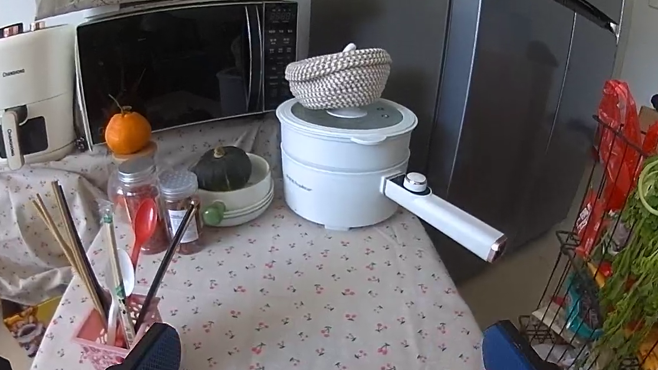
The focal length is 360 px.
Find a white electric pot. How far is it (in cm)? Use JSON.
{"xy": [345, 161], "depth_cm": 53.5}
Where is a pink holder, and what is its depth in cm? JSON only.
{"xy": [89, 337], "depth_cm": 29.8}
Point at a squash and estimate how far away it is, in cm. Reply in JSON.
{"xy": [224, 169], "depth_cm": 58.0}
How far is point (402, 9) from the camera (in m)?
0.65
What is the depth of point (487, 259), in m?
0.45
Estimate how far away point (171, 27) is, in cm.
55.6
